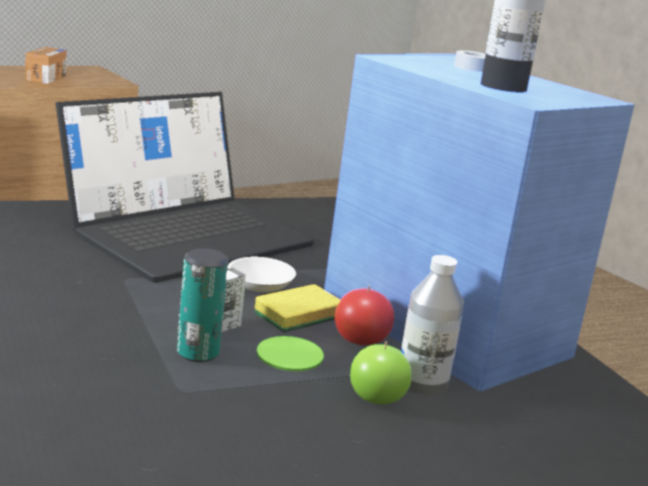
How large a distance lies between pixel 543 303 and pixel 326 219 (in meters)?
0.604

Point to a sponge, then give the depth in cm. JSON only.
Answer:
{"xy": [297, 307], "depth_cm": 125.5}

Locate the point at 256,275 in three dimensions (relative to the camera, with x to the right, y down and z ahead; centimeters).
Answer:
(-10.4, 4.9, 139.2)

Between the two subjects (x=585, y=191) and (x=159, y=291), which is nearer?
(x=585, y=191)

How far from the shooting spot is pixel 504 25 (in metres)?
1.091

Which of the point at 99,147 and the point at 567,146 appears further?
the point at 99,147

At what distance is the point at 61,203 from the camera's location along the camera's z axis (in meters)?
1.598

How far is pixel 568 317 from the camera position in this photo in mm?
1224

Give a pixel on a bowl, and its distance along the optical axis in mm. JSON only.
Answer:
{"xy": [264, 274], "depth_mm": 1396}

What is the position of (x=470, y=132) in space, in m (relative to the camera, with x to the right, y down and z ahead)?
(0.178, -0.134, 1.098)

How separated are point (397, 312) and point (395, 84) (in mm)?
309

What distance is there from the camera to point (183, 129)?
1.606m

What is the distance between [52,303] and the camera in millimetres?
1231

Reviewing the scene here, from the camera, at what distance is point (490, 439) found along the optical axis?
3.428 feet

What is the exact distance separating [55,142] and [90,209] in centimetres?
103.9

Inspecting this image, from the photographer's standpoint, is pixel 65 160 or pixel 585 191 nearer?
pixel 585 191

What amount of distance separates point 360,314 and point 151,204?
53.5 cm

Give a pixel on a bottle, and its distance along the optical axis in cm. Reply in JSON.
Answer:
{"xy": [433, 328], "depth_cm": 108.9}

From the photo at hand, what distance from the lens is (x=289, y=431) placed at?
1008 millimetres

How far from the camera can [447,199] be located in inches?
45.00
